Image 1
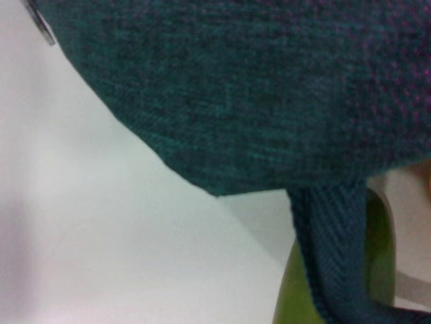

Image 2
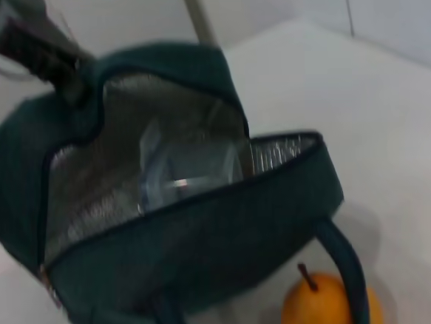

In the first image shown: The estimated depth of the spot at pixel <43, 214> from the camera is 9 inches.
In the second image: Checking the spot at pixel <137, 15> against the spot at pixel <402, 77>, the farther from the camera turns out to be the spot at pixel <137, 15>.
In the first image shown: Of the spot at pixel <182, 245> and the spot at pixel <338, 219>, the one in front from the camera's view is the spot at pixel <338, 219>.
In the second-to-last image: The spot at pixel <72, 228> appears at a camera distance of 9 inches.
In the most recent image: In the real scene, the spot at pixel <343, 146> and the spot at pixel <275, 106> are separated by 6 inches, point to point.
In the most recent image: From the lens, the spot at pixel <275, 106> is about 27 inches away.
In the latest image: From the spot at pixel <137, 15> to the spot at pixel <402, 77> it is 40 inches.
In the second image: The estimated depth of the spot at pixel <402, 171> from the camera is 20 inches.
